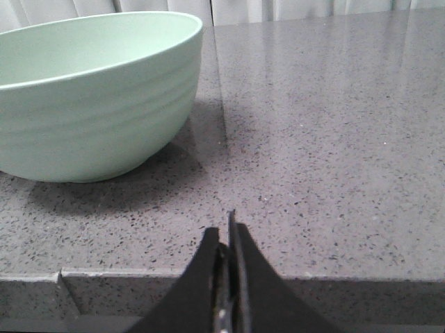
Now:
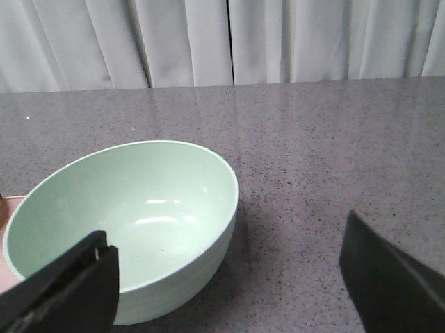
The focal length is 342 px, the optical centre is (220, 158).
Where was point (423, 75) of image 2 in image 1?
[412, 7]
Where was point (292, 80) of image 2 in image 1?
[275, 19]
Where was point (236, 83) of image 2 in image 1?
[215, 24]
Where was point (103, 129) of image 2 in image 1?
hidden
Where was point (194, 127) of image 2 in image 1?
hidden
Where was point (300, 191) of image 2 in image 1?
[283, 88]
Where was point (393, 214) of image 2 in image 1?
[387, 97]
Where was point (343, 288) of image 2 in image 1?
[331, 152]
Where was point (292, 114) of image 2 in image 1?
[274, 39]
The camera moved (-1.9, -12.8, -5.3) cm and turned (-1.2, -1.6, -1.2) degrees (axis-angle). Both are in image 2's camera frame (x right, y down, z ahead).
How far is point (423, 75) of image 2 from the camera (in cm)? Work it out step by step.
Same point in image 1: (412, 7)
Lens distortion: small
Corrected for the turn = (412, 7) rotated by (1.2, 1.6, 1.2) degrees = (430, 0)
Parallax in y = 0 - 75 = -75 px
Pixels from centre = 0 - 158 = -158 px
Depth = (focal length · move down - pixels from centre · move ahead) / parallax = (342 · (-12.8) - (-158) · (-5.3)) / (-75) = (-4377.6 - 837.4) / (-75) = -5215 / (-75) = 69.5 cm
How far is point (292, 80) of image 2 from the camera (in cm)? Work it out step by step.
Same point in image 1: (275, 19)
Lens distortion: small
Corrected for the turn = (275, 19) rotated by (1.2, 1.6, 1.2) degrees = (288, 11)
Parallax in y = 11 - 80 = -69 px
Pixels from centre = 11 - 158 = -147 px
Depth = (focal length · move down - pixels from centre · move ahead) / parallax = (342 · (-12.8) - (-147) · (-5.3)) / (-69) = (-4377.6 - 779.1) / (-69) = -5156.7 / (-69) = 74.7 cm
